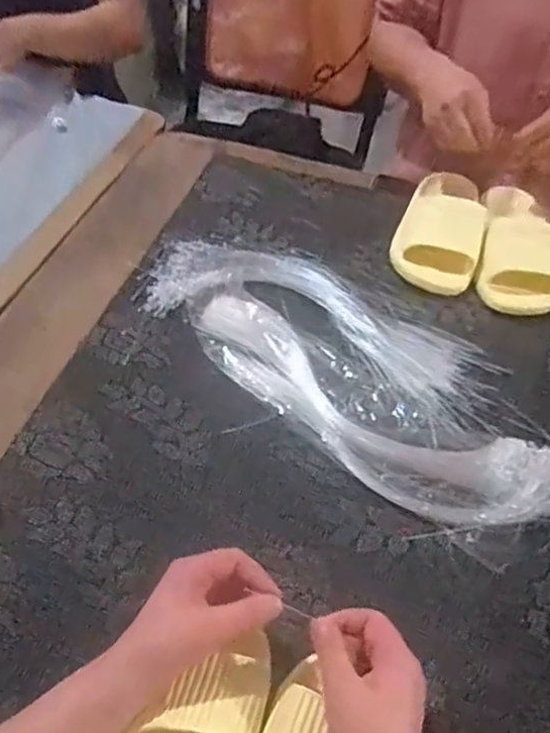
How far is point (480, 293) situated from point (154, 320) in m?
0.41

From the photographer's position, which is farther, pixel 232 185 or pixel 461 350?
pixel 232 185

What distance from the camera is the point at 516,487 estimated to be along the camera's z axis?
2.021 feet

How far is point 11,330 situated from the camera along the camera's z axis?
72.2 cm

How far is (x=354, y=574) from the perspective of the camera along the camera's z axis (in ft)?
1.83

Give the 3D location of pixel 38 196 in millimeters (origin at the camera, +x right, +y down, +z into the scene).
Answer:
(-397, -278, 1060)

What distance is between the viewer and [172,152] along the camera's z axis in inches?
39.43

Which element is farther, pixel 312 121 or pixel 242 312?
pixel 312 121

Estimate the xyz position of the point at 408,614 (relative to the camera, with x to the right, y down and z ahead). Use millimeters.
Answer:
(115, 217, 539)

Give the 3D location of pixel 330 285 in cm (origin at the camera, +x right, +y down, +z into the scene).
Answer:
(6.4, -9.3, 80.5)

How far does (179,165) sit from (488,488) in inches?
25.60

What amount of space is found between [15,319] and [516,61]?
0.74 metres

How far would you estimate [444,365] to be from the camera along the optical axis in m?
0.76

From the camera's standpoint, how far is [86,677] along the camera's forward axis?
1.270 ft

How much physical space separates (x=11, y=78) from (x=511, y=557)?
986 millimetres

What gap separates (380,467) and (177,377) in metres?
0.24

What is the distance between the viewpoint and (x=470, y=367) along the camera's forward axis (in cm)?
76.8

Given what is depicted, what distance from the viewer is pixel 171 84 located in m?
2.44

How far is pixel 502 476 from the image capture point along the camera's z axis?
0.63 meters

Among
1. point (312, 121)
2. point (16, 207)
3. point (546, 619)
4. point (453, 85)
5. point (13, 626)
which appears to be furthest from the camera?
point (312, 121)

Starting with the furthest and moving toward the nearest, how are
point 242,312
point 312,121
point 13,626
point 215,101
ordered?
point 215,101
point 312,121
point 242,312
point 13,626

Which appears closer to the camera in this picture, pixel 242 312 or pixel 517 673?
pixel 517 673

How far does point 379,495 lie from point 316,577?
0.360 feet
